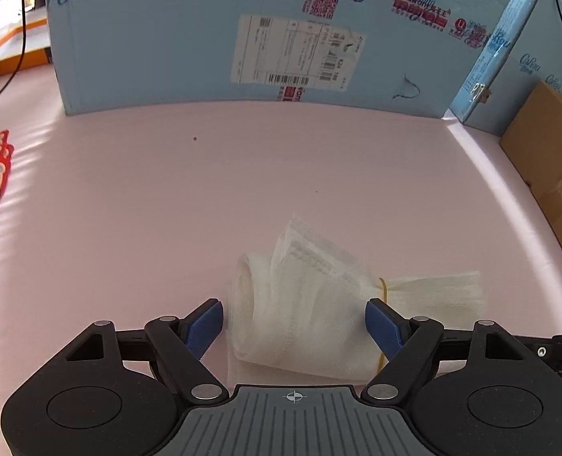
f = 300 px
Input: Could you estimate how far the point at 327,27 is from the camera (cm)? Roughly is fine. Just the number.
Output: 24
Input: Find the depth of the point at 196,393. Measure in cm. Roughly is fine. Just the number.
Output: 6
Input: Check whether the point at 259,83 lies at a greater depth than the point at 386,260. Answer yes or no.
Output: yes
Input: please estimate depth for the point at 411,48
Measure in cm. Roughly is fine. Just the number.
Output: 26
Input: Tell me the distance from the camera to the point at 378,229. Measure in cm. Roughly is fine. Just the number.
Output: 23
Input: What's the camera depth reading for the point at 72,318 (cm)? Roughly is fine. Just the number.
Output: 14
